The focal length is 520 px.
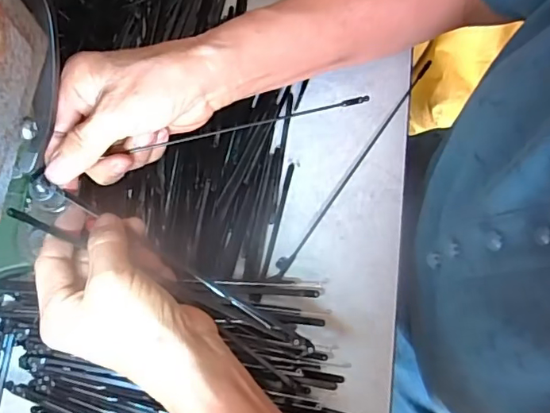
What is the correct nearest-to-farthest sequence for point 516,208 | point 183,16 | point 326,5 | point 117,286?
1. point 117,286
2. point 516,208
3. point 326,5
4. point 183,16

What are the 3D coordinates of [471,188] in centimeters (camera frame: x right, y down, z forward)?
(11.2, -1.0, 30.0)

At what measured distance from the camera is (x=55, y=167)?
0.957 feet

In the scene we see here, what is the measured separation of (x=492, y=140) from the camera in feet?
0.97

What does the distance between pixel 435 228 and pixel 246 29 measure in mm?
172

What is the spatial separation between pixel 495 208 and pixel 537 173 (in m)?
0.03

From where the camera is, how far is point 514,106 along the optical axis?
0.28 metres

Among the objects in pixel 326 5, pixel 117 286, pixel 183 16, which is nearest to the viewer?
pixel 117 286

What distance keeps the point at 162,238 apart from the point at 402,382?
0.761 feet

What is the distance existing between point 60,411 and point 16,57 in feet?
0.75

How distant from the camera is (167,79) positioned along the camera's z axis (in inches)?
11.12

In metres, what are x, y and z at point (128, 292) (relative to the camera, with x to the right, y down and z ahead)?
(-0.071, 0.042, 0.247)

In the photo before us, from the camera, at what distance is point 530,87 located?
0.28 meters

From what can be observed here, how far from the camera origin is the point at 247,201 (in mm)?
360

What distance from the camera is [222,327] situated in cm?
33.7

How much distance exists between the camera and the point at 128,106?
28.1 centimetres

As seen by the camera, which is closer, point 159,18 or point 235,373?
point 235,373

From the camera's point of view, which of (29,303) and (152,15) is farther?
(152,15)

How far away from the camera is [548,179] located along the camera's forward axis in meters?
0.26

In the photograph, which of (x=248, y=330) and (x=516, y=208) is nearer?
(x=516, y=208)

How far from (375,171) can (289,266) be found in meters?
0.09

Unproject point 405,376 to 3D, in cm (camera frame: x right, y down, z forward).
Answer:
(10.6, 13.9, 42.7)

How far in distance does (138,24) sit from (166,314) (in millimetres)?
254
